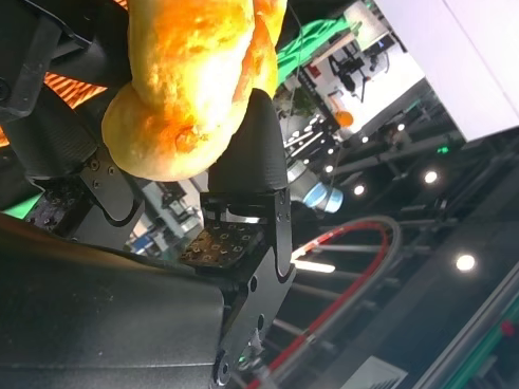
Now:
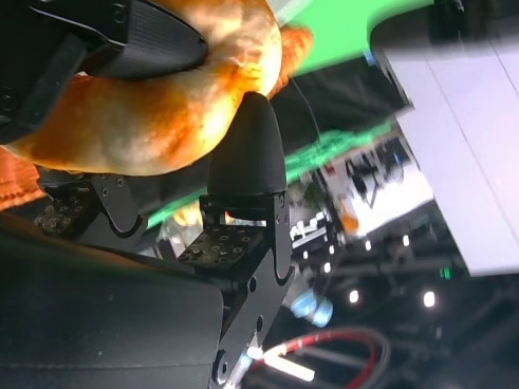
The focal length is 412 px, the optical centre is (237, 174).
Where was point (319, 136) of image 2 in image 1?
[301, 28]
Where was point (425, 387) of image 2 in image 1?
[437, 255]
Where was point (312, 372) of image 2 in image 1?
[332, 266]
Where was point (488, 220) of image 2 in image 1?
[479, 85]
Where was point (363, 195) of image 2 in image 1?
[352, 90]
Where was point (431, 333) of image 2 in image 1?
[437, 206]
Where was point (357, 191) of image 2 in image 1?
[346, 88]
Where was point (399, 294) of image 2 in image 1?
[401, 178]
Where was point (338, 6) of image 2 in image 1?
out of view
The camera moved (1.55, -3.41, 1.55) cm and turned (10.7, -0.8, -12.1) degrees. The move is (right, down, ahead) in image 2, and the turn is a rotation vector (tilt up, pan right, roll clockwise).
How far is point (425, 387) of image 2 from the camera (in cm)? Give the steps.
Same point in image 1: (437, 255)
Lens distortion: small
With the camera's turn undone = (437, 255) rotated by (-10.7, 0.8, 12.1) degrees = (426, 384)
Shift in y = 384 − 387 = -3 px, too small to triangulate
Depth by eye ≈ 364.3 cm
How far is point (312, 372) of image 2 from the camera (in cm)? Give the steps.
Same point in image 1: (332, 266)
Lens distortion: small
With the camera's turn undone = (332, 266) rotated by (-10.7, 0.8, 12.1) degrees = (313, 372)
Shift in x = 313 − 312 = 1 px, too small to triangulate
Depth by eye ≈ 484.2 cm
